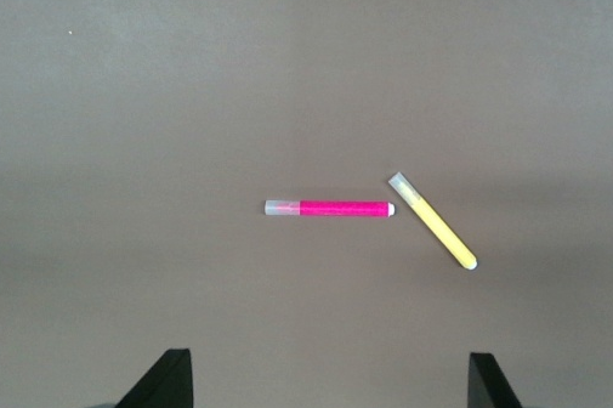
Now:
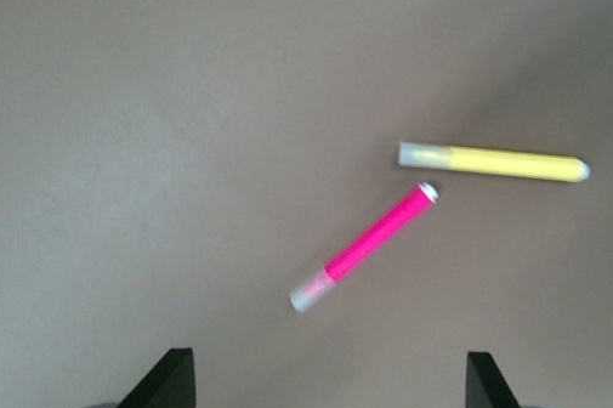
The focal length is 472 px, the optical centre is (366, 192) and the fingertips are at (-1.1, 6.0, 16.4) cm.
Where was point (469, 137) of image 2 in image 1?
[433, 199]
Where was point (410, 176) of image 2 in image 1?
[388, 193]
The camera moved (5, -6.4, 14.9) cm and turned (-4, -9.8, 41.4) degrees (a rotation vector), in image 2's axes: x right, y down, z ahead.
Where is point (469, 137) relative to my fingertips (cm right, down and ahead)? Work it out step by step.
Same point in image 1: (433, 199)
Lens distortion: small
Without the rotation = (433, 199) rotated by (4, 9.8, -41.4) degrees = (487, 92)
Parallax in y = 92 − 137 = -45 px
Pixels from centre = 92 − 192 = -100 px
Depth = (focal length × move down − pixels from centre × move ahead) ÷ parallax = (472 × (-6.4) − (-100) × 14.9) ÷ (-45) = (-3020.8 − (-1490)) ÷ (-45) = -1530.8 ÷ (-45) = 34.0 cm
Right of the camera = (x − centre x) × depth ÷ focal length = (469 − 366) × 34.0 ÷ 472 = 7.4 cm
Down from the camera = (y − centre y) × depth ÷ focal length = (137 − 192) × 34.0 ÷ 472 = -4.0 cm
Offset = (right, down, depth) − fingertips = (7.4, -4.0, 34.0) − (-1.1, 6.0, 16.4) = (8.5, -10.0, 17.6) cm
Between the fingers? no
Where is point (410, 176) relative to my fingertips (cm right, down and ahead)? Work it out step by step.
Same point in image 1: (388, 193)
Lens distortion: small
Without the rotation = (388, 193) rotated by (4, 9.8, -41.4) degrees = (447, 119)
Parallax in y = 119 − 176 = -57 px
Pixels from centre = 119 − 192 = -73 px
Depth = (focal length × move down − pixels from centre × move ahead) ÷ parallax = (472 × (-6.4) − (-73) × 14.9) ÷ (-57) = (-3020.8 − (-1087.7)) ÷ (-57) = -1933.1 ÷ (-57) = 33.9 cm
Right of the camera = (x − centre x) × depth ÷ focal length = (410 − 366) × 33.9 ÷ 472 = 3.2 cm
Down from the camera = (y − centre y) × depth ÷ focal length = (176 − 192) × 33.9 ÷ 472 = -1.1 cm
Offset = (right, down, depth) − fingertips = (3.2, -1.1, 33.9) − (-1.1, 6.0, 16.4) = (4.3, -7.1, 17.5) cm
Between the fingers? no
